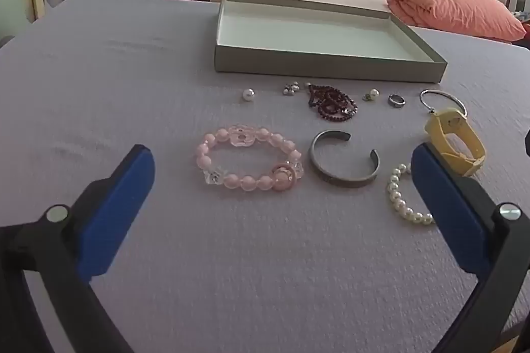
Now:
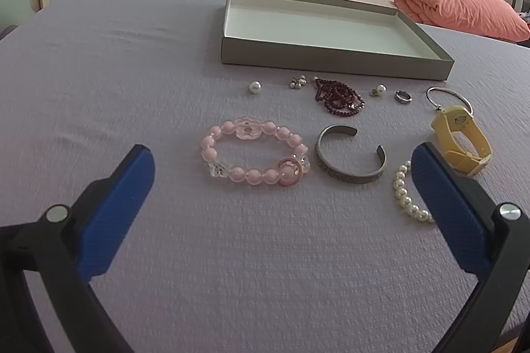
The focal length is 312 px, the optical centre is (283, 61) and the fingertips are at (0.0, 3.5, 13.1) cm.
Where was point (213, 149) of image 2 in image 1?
[207, 156]
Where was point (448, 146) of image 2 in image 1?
[442, 148]
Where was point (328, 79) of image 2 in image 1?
[321, 85]
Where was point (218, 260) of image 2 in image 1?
[214, 265]
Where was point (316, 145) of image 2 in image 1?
[310, 150]
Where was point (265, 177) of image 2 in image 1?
[259, 183]
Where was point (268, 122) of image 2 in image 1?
[262, 129]
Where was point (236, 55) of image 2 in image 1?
[230, 63]
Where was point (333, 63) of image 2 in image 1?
[326, 68]
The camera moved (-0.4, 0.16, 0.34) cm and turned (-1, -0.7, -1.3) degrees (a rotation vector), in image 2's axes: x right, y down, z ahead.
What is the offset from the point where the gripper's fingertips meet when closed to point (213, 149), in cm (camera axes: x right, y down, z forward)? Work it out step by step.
In image 1: (207, 156)
Lens distortion: small
Without the rotation = (207, 156) rotated by (1, 0.7, 1.3) degrees = (209, 148)
Parallax in x = 209 - 213 = -4 px, too small to triangulate
Depth by eye: about 23.7 cm
Right of the camera: about -5.6 cm
Down from the camera: about 7.0 cm
Offset = (right, down, depth) - fingertips = (-5.6, 7.0, 23.7) - (0.0, 3.5, 13.1) = (-5.6, 3.5, 10.6) cm
Would closing now pinch that exact spot? no
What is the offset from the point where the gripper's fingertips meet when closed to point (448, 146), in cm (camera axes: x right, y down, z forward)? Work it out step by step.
In image 1: (442, 148)
Lens distortion: too large to triangulate
Depth by eye: about 27.2 cm
Right of the camera: about 16.4 cm
Down from the camera: about 8.5 cm
Offset = (right, down, depth) - fingertips = (16.4, 8.5, 27.2) - (0.0, 3.5, 13.1) = (16.4, 5.0, 14.1) cm
Would closing now pinch that exact spot? no
